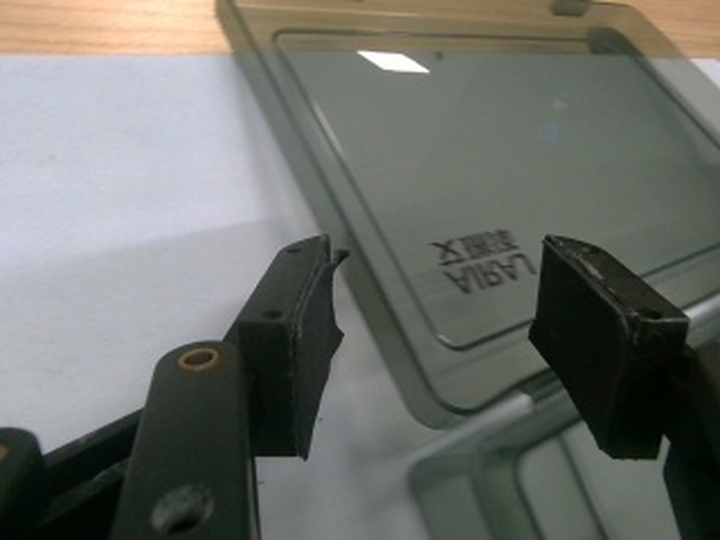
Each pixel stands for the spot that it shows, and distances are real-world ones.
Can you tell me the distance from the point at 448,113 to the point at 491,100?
2.2cm

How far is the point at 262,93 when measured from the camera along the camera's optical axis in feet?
0.453

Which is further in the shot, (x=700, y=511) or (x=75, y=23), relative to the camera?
(x=75, y=23)

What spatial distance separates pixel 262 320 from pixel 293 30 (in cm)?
12.1

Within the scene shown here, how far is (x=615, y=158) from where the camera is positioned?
0.612ft

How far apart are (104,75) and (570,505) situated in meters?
0.161

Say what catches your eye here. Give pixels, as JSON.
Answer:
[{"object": "smoky transparent plastic lid", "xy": [496, 169]}]

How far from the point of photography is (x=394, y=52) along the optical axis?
6.47 inches

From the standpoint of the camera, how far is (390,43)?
0.551 ft

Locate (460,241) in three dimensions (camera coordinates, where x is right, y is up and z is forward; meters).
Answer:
(0.028, 0.008, 0.137)

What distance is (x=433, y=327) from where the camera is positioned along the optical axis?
11.6cm

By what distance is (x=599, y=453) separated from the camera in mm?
130

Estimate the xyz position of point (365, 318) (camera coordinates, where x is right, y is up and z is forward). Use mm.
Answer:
(2, -11, 116)

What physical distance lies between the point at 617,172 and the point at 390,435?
139 mm

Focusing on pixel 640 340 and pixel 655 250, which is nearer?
pixel 640 340

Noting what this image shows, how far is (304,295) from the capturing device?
0.255 ft

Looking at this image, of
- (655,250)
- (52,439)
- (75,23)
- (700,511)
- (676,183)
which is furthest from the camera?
(676,183)

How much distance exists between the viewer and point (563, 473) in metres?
0.127
